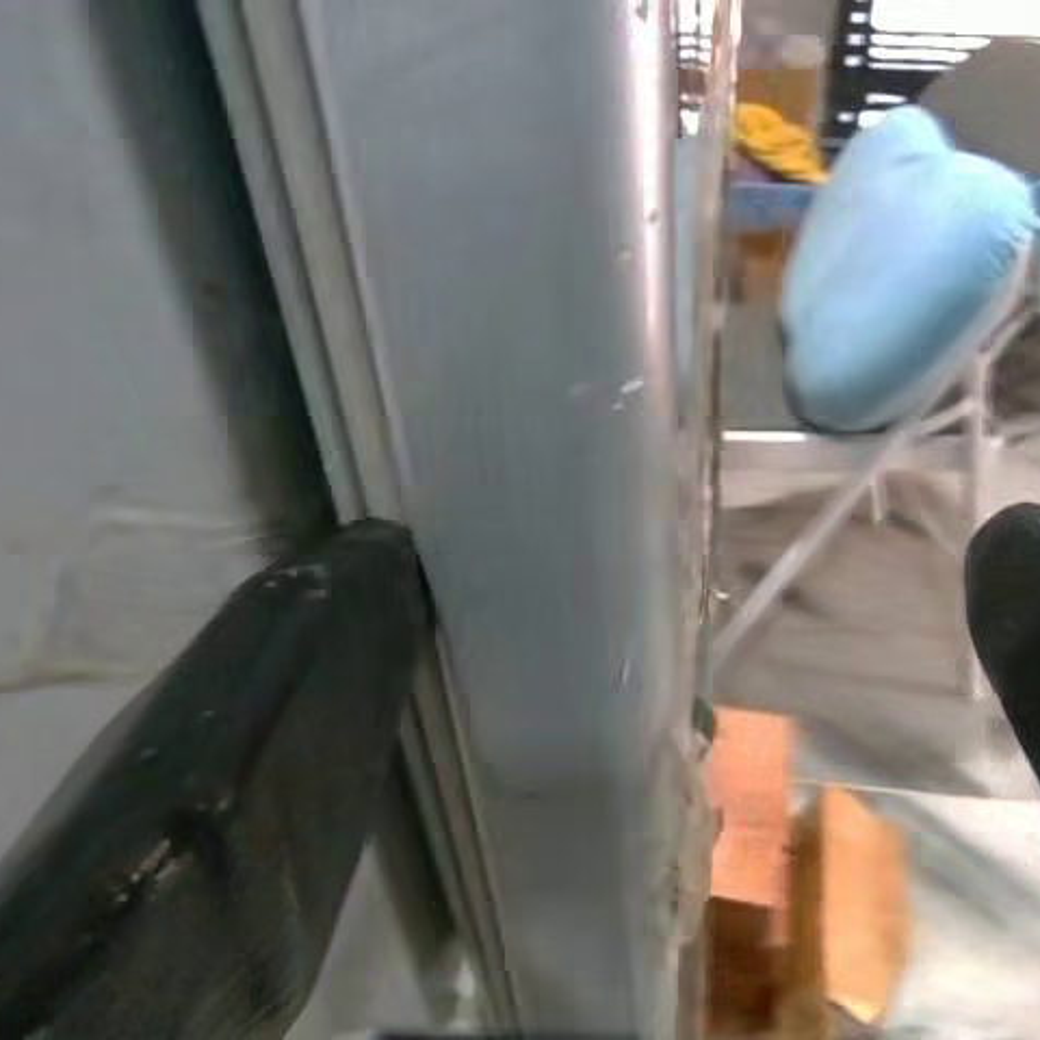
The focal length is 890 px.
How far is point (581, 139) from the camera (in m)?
0.075
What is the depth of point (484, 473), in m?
0.088
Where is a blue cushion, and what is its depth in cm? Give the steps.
Pixel: (915, 232)
Opposite edges: (810, 420), (963, 151)
Apparent size = √((963 - 810)² + (420 - 151)²) = 309 px
Physical size ≈ 30.2 cm
Depth = focal length · physical size / apparent size = 890 · 30.2 / 309 = 87.0 cm
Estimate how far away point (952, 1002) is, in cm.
84.6
